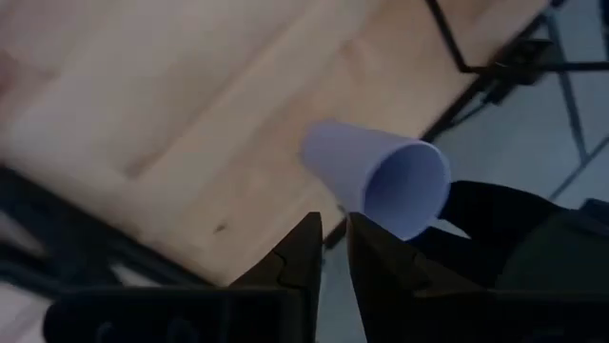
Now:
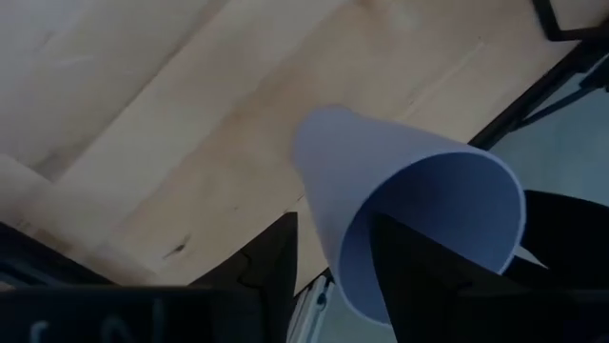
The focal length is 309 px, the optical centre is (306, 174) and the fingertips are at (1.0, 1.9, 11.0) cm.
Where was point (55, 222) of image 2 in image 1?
[132, 213]
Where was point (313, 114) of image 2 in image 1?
[313, 126]
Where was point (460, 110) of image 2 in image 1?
[408, 118]
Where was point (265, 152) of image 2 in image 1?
[282, 155]
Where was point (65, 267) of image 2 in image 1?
[139, 247]
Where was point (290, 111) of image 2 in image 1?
[298, 125]
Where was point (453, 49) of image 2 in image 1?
[402, 78]
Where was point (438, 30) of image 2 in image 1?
[392, 67]
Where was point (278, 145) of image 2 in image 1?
[290, 149]
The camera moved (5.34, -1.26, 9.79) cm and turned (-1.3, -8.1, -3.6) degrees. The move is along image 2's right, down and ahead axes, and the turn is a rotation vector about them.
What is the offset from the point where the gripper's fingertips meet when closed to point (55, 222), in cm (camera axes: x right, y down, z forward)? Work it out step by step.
Match in image 1: (132, 213)
Lens distortion: small
Without the rotation = (132, 213) rotated by (1.3, 8.1, 3.6) degrees = (184, 195)
Disparity in x = 184 - 55 = 129 px
Pixels from centre = 184 - 306 = -122 px
Depth = (focal length * move right - pixels from centre * move ahead) / disparity = (309 * 5.34 - (-122) * 9.79) / 129 = (1650.06 - (-1194.38)) / 129 = 2844.44 / 129 = 22.0 cm
Right of the camera ~ -18.1 cm
Down from the camera ~ 3.4 cm
From the fingertips = (right, down, depth) - fingertips = (-18.1, 3.4, 22.0) - (1.0, 1.9, 11.0) = (-19.1, 1.5, 11.0) cm
Is that point where the fingertips would close? no
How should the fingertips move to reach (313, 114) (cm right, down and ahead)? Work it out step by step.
Match in image 1: (313, 126)
Lens distortion: small
Without the rotation = (313, 126) rotated by (1.3, 8.1, 3.6) degrees = (361, 120)
Disparity in x = 361 - 313 = 48 px
Pixels from centre = 361 - 306 = 55 px
Depth = (focal length * move right - pixels from centre * move ahead) / disparity = (309 * 5.34 - 55 * 9.79) / 48 = (1650.06 - 538.45) / 48 = 1111.61 / 48 = 23.2 cm
Right of the camera = (x - centre x) * depth / focal length = (313 - 306) * 23.2 / 309 = 0.5 cm
Down from the camera = (y - centre y) * depth / focal length = (114 - 174) * 23.2 / 309 = -4.5 cm
From the fingertips = (right, down, depth) - fingertips = (0.5, -4.5, 23.2) - (1.0, 1.9, 11.0) = (-0.5, -6.4, 12.2) cm
Is that point where the fingertips would close? no
